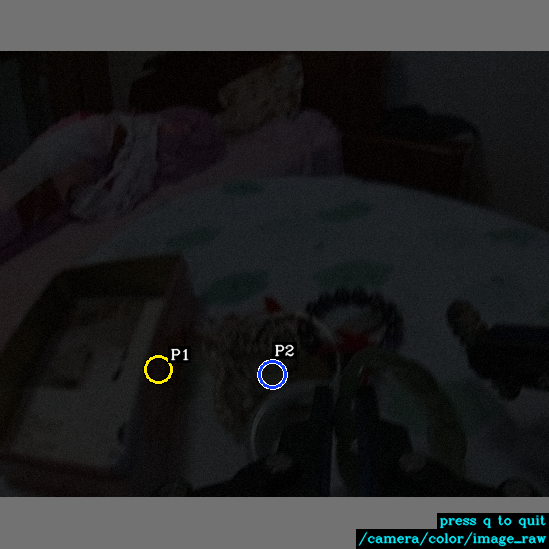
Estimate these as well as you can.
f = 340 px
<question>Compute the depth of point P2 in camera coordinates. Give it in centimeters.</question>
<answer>Somewhere near 20.6 centimetres.</answer>
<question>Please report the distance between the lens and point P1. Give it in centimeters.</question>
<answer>Estimated at 19.8 centimetres.</answer>
